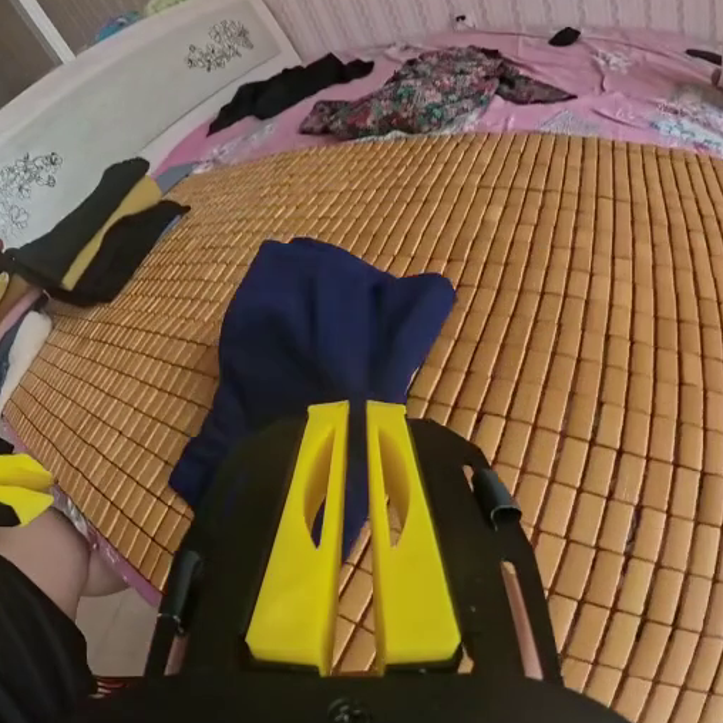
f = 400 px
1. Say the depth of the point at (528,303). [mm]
374
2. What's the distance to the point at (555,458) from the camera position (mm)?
276
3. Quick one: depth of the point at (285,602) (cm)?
6
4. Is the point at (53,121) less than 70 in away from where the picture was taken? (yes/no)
Yes
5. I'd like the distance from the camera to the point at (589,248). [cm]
39
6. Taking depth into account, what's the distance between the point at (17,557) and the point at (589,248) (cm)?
80
